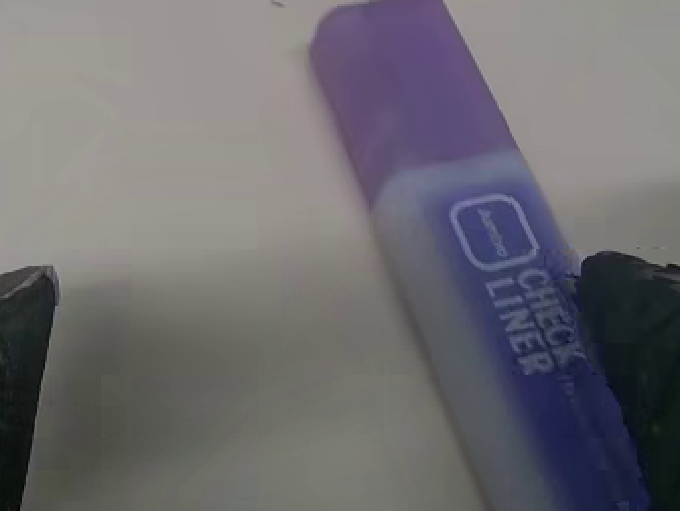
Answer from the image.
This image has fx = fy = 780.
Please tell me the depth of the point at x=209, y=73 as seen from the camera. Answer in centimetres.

Depth: 14.3 cm.

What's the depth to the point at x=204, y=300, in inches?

The point at x=204, y=300 sits about 4.8 in away.

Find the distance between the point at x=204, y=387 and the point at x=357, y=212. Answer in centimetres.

Around 4.1 cm.

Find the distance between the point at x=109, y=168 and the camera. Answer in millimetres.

Its depth is about 129 mm.

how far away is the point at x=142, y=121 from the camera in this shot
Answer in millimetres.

That's 135 mm.

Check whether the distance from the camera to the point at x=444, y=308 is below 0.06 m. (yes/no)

no

